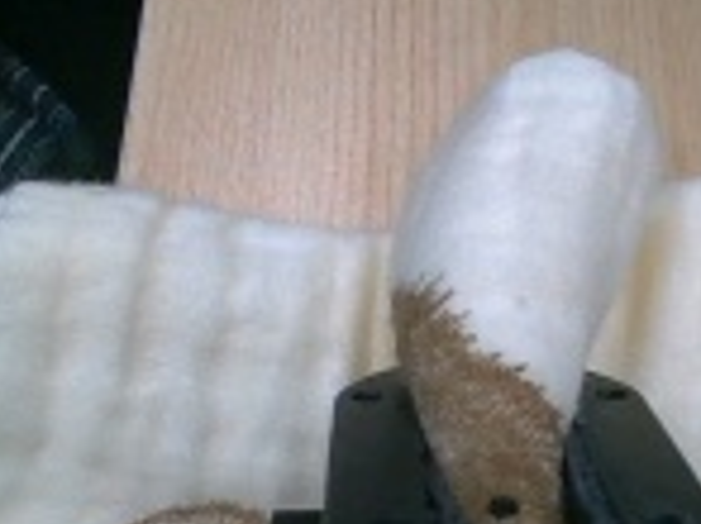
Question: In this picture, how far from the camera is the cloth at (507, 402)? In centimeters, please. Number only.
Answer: 8.9

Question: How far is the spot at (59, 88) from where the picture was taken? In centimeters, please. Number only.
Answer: 23.1

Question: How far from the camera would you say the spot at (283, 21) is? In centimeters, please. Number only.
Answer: 15.4

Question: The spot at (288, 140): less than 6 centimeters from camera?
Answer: No.

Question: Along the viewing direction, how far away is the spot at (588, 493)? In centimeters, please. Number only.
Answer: 8.0

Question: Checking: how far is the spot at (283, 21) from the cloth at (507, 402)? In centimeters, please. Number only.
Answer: 8.4

